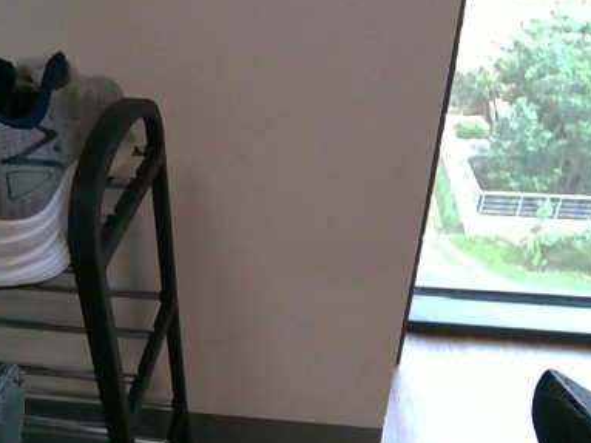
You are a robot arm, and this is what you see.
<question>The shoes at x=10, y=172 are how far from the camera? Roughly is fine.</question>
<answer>0.35 meters</answer>
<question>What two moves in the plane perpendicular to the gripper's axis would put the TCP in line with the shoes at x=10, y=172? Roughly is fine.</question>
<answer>Left by 0.13 meters, down by 0.07 meters</answer>
